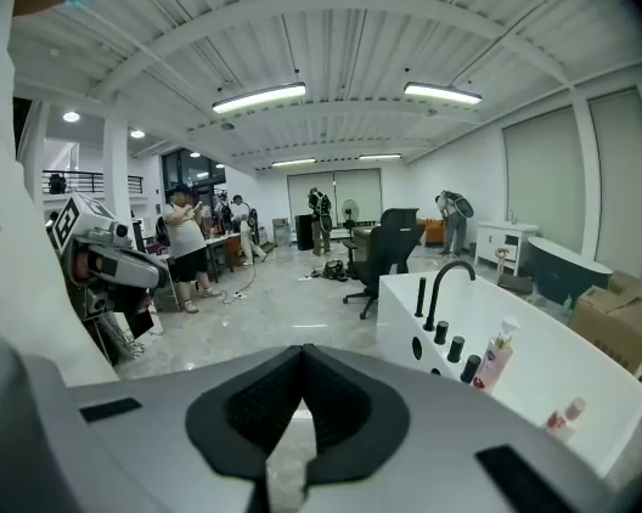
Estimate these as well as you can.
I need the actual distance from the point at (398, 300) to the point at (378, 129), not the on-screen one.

4.05m

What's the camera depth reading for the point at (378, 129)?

3.54m

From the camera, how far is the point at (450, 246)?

3.66m

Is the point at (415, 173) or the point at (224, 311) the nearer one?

the point at (224, 311)

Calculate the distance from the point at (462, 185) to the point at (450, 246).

1.42m

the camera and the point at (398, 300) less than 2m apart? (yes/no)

yes

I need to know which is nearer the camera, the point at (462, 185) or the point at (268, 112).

the point at (268, 112)

